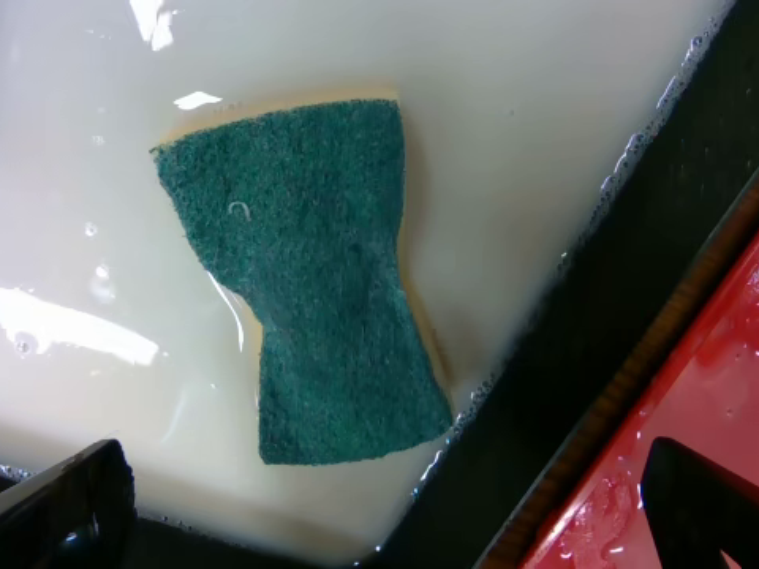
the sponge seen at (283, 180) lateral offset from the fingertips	left 2.4 cm
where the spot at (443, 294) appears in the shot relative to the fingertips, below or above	above
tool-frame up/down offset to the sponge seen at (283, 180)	up 4.1 cm
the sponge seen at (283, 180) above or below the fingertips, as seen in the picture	above
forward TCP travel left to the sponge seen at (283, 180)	4.9 cm
